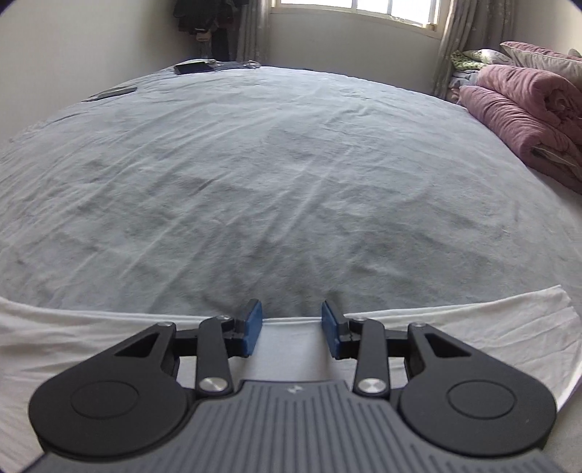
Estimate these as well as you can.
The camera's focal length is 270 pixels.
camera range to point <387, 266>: 7.8 inches
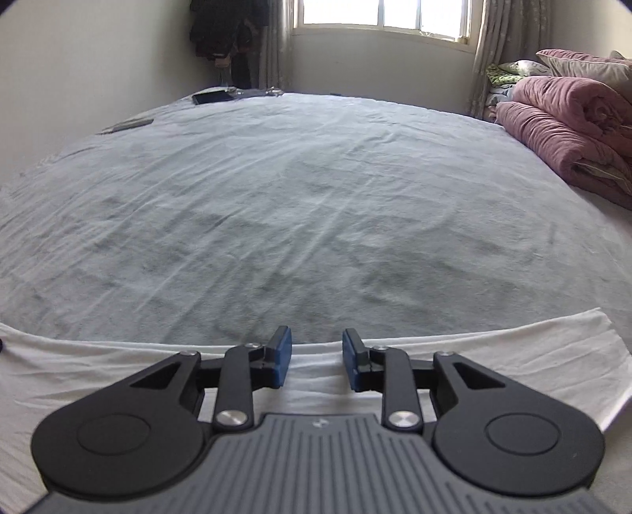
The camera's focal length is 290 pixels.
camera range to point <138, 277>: 8.6 inches
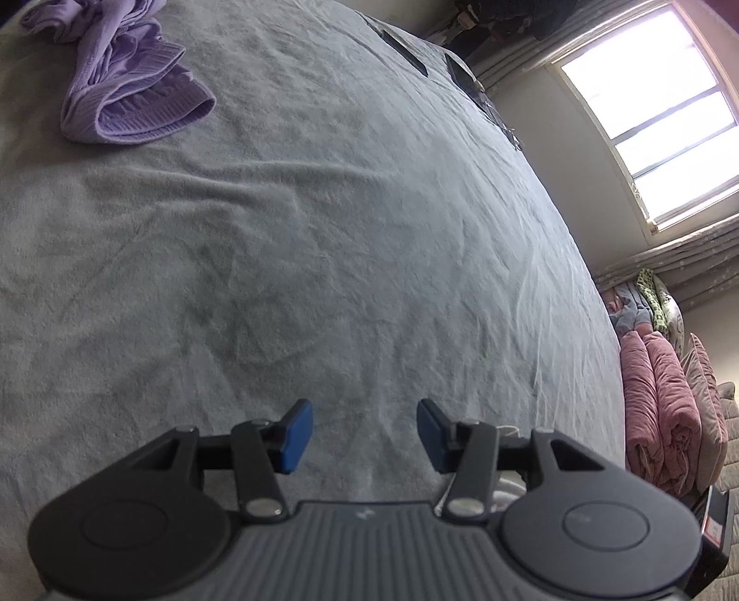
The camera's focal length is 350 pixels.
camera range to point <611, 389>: 33.8 inches
